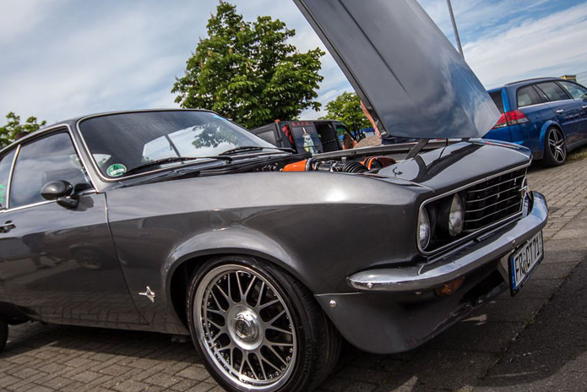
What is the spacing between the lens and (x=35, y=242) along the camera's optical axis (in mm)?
3228

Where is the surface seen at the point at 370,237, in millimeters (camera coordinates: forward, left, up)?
(2068, -294, -161)

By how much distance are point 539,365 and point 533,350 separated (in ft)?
0.54

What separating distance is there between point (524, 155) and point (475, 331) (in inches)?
39.8

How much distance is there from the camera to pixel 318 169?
2645mm

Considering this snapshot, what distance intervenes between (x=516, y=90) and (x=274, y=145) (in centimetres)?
655

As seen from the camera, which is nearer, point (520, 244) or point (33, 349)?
point (520, 244)

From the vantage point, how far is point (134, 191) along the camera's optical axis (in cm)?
274

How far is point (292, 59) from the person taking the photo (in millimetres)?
27185

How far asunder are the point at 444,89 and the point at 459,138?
54 centimetres

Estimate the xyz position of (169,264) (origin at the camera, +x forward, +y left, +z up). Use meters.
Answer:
(2.53, 0.62, -0.33)

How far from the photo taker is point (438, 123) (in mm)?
3086

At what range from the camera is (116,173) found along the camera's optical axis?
2972 millimetres

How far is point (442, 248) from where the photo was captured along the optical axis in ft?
7.35

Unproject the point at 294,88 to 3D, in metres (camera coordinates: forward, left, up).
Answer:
(26.04, 0.01, 5.43)

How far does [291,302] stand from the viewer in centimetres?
224

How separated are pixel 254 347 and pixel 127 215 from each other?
95 cm

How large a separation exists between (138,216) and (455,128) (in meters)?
1.90

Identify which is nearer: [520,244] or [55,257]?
[520,244]

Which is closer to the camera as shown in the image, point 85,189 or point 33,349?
point 85,189

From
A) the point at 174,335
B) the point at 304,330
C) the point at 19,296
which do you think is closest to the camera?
the point at 304,330

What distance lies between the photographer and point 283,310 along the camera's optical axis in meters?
2.32

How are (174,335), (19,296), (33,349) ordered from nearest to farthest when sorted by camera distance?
(174,335), (19,296), (33,349)
